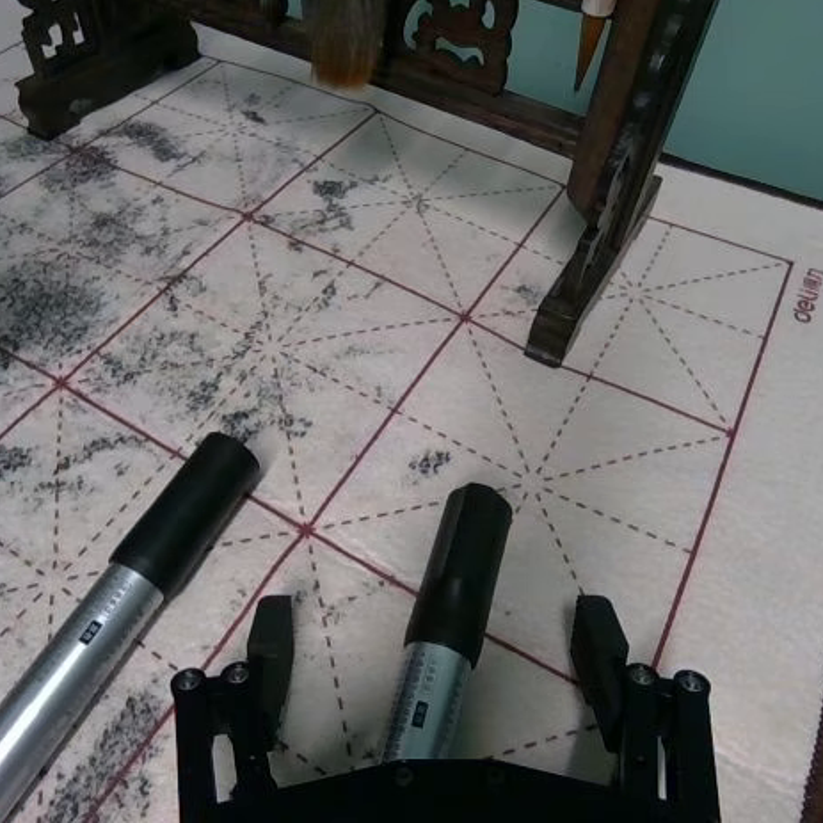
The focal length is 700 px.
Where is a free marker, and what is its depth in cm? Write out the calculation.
Position in the image: (130, 619)
Opposite edges: (65, 620), (122, 663)
Size in pixels = √((122 − 65)² + (663 − 620)²) = 71 px
Actual size ≈ 1.7 cm
Distance = focal length × actual size / size in pixels = 700 × 1.7 / 71 = 16.8 cm
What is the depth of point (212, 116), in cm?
33.1
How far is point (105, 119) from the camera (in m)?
0.327
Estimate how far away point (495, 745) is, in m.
0.169
